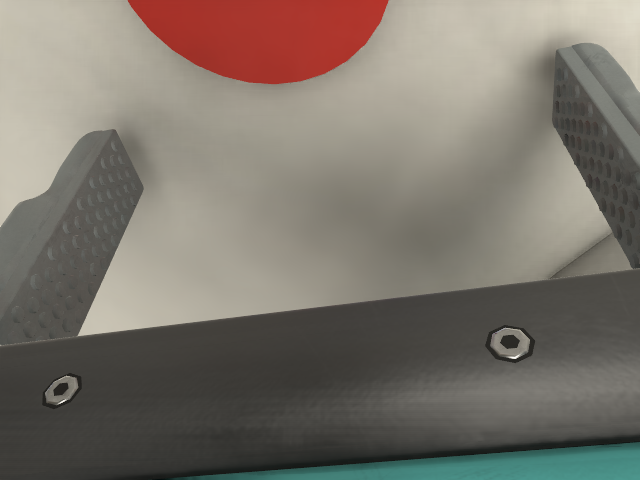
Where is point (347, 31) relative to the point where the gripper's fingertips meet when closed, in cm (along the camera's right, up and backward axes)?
(0.4, 1.9, 1.4)

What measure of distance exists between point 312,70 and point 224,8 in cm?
2.6

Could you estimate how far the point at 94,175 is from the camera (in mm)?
139

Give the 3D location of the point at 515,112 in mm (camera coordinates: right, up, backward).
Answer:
(54, 35, -160)

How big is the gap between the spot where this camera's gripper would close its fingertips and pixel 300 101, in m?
0.017

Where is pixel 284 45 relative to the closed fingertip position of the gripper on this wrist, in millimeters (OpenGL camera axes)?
(-11, 18, 9)

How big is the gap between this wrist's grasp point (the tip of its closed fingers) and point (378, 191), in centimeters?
3.7

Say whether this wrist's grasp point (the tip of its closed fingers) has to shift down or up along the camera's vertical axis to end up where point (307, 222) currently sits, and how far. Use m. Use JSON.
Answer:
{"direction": "down", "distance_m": 0.024}

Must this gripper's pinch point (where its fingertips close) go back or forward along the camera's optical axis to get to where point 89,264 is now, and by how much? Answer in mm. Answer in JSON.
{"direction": "back", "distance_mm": 19}

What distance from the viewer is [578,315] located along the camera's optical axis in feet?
0.197

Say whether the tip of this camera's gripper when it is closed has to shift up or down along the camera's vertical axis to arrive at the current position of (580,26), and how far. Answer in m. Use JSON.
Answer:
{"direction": "up", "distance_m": 0.023}

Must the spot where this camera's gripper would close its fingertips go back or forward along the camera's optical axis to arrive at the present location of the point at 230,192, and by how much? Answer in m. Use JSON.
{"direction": "forward", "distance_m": 0.035}

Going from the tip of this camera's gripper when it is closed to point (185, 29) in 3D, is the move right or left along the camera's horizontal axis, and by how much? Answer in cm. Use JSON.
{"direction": "left", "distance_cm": 3.5}

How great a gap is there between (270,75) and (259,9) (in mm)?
19

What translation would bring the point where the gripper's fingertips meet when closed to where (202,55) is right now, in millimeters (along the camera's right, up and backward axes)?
(-32, 17, 4)

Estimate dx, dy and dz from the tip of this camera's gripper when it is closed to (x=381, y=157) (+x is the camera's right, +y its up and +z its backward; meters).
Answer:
(0.016, -0.005, -0.022)

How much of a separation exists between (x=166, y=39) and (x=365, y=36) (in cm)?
4.9

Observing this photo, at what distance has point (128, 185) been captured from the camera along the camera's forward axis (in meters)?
0.153

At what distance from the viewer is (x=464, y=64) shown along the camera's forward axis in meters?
0.152

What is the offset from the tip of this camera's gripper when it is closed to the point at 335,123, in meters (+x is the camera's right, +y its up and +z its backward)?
(0.002, 0.004, -0.016)
